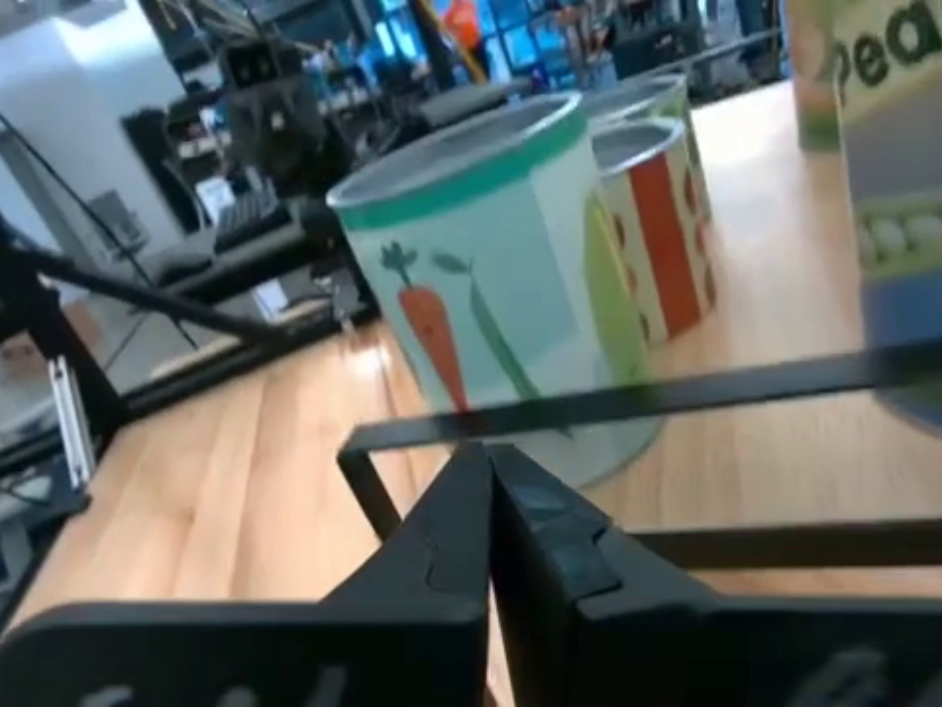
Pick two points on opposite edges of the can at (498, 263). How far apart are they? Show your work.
Real size ≈ 5.8 cm
Edge pixels: (376, 296), (611, 233)
Apparent size = √((611 − 376)² + (296 − 233)²) = 243 px
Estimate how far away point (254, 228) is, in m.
1.178
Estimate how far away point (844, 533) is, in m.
0.126
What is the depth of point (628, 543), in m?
0.070
